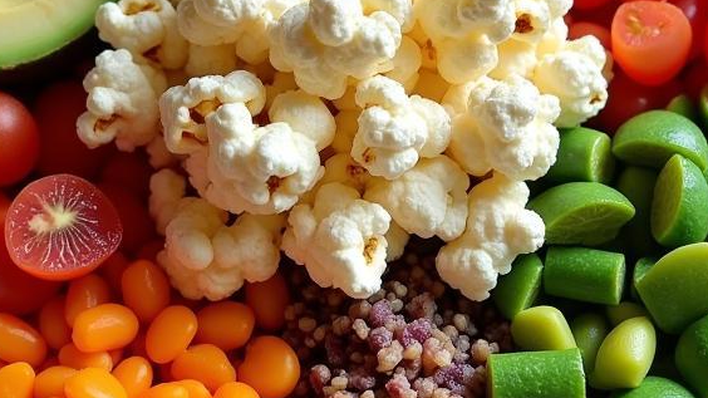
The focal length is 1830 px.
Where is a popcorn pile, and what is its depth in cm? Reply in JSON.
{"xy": [342, 83], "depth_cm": 40.9}
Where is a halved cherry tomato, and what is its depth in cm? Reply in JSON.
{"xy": [60, 229], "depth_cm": 42.3}
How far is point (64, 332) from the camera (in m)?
0.43
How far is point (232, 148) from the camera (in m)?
0.40
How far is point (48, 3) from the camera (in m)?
0.44
